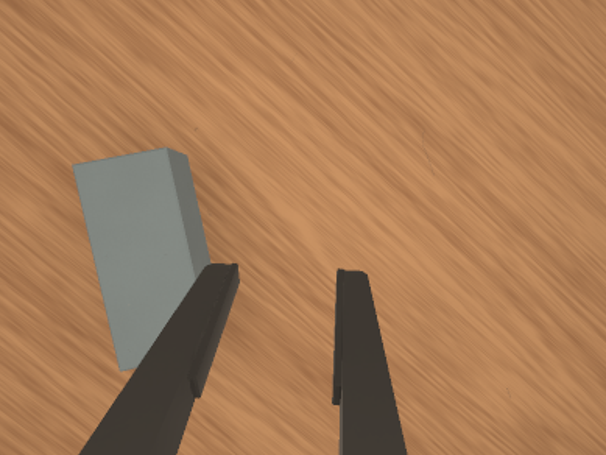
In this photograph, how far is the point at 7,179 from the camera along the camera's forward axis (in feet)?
0.522

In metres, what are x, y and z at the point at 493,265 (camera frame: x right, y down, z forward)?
(0.084, 0.016, 0.163)

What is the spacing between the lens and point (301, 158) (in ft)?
0.521

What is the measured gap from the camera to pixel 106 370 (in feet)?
0.541

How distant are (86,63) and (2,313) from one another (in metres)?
0.103

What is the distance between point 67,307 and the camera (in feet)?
0.534

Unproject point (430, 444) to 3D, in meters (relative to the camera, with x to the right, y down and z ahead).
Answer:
(0.056, 0.094, 0.168)

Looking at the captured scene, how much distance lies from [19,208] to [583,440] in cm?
25.8

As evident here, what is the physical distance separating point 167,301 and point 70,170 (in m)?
0.069

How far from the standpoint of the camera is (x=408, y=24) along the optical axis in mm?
155

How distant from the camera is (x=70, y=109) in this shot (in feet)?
0.515

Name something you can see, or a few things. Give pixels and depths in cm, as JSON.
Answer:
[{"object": "block", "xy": [142, 242], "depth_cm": 13.5}]

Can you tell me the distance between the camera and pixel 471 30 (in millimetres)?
155

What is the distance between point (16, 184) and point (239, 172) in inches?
3.34

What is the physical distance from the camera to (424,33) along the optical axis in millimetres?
155
